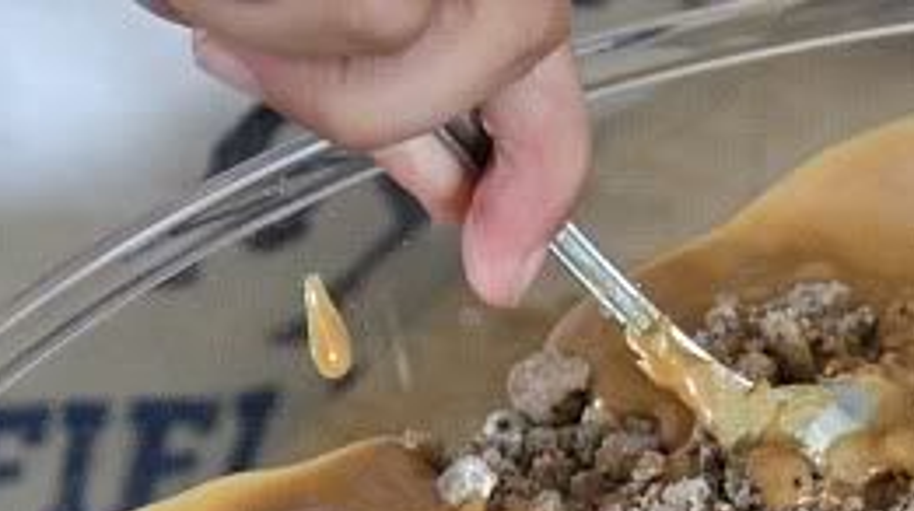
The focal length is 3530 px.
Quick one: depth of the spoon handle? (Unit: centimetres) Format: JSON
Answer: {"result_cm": 68.9}
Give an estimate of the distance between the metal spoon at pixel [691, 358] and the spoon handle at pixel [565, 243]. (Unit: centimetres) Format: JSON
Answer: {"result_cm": 3.7}
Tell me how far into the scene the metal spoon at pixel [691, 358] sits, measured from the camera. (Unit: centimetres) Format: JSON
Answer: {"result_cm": 67.5}
